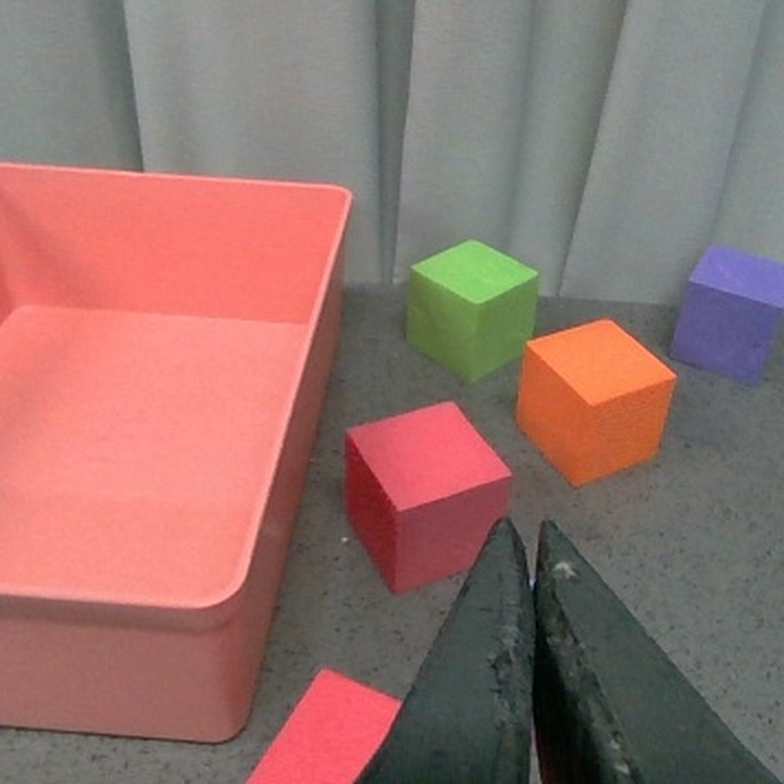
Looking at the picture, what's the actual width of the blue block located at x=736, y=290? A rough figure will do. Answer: 61 millimeters
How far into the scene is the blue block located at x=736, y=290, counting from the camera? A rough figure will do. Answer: 557 millimeters
